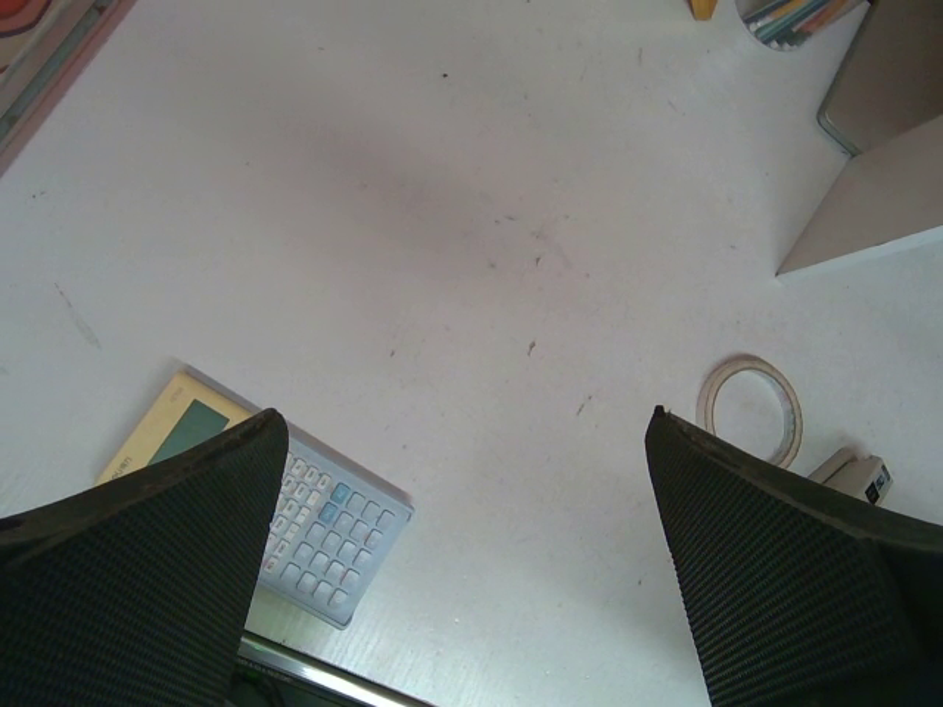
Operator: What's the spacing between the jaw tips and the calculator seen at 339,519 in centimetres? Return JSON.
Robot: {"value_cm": 22.7}
